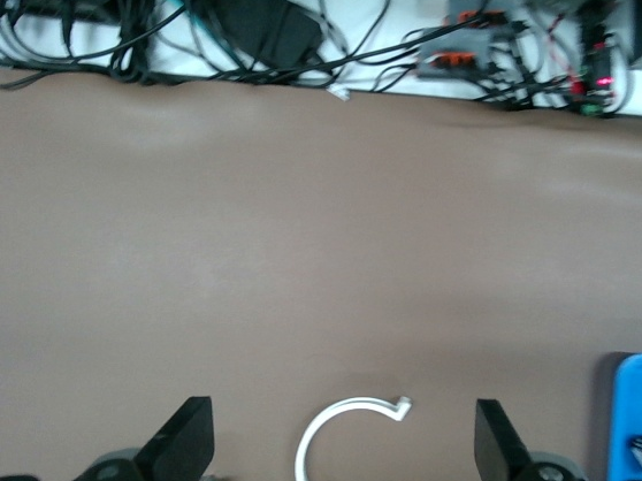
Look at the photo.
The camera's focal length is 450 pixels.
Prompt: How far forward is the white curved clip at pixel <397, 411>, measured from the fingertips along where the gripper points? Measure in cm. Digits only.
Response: 37.8

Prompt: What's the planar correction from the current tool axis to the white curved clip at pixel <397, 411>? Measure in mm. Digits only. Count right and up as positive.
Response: +42, -167

